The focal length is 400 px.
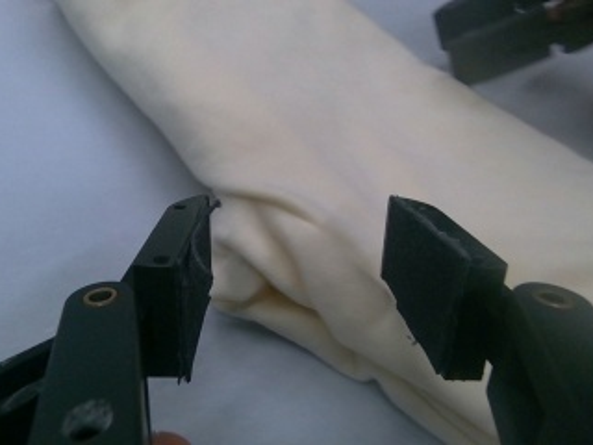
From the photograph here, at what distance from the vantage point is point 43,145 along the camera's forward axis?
0.496 ft

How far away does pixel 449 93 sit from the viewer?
9.06 inches

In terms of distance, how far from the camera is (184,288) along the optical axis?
76 millimetres

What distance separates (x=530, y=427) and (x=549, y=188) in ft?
0.590

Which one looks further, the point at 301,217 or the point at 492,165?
the point at 492,165

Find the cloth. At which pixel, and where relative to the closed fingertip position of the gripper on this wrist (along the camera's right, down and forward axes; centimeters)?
(282, 279), offset (-0.3, 1.5, 0.8)

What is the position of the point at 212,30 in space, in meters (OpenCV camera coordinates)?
(-0.041, -0.092, 0.189)

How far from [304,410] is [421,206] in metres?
0.073

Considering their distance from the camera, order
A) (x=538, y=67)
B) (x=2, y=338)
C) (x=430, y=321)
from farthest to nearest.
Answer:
(x=538, y=67), (x=2, y=338), (x=430, y=321)

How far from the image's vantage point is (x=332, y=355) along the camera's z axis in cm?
12.2

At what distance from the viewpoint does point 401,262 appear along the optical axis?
9.7cm

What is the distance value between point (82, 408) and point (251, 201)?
0.312 ft

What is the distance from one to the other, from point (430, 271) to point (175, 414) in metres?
0.081

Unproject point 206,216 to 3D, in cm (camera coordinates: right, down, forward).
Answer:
(-2.1, -0.2, 9.4)

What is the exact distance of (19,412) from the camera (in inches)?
2.23

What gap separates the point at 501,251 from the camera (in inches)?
7.12

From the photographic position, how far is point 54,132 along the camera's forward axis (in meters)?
0.156

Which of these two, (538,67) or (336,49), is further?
(538,67)
